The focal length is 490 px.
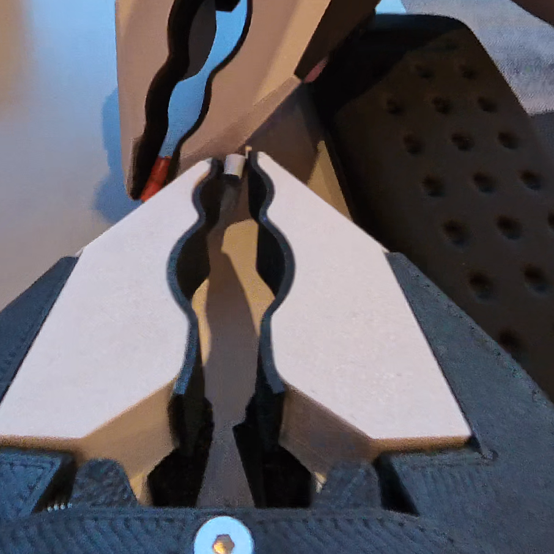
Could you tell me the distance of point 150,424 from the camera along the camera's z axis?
0.071 metres

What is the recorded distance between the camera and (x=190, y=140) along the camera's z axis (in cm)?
15.1

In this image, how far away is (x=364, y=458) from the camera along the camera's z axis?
68mm

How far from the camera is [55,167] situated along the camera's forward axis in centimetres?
18.3

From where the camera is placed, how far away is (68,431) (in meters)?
0.067

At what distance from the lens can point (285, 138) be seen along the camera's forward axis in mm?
216

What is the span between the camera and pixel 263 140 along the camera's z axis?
0.697ft
